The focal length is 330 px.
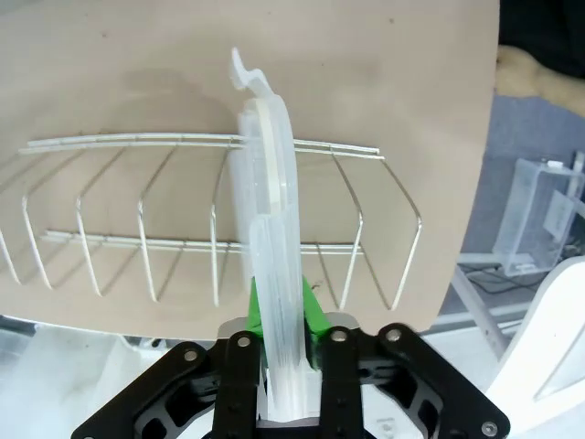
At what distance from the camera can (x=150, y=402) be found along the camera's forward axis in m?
0.079

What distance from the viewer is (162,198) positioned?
0.814 ft

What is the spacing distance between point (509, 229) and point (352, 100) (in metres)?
1.205

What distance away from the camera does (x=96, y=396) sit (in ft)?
3.533

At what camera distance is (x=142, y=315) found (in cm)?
29.4

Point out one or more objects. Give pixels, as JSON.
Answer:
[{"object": "wire rack", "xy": [211, 238]}, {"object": "clear lid", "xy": [267, 265]}]

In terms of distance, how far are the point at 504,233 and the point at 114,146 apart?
51.69 inches

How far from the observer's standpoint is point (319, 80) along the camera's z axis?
0.214 m

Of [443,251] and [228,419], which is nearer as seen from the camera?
[228,419]

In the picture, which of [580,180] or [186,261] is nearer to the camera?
[186,261]

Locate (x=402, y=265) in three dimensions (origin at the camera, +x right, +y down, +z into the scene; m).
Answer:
(0.089, 0.035, 0.268)

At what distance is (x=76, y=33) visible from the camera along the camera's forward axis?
0.194 m

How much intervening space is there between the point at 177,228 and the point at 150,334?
12.9 cm

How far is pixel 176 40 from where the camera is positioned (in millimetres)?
202

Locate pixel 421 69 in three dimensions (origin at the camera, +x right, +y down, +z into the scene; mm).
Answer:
(90, -111, 209)

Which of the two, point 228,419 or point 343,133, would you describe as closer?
point 228,419

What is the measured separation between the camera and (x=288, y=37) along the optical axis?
203 millimetres

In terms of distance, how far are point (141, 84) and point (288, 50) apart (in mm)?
111
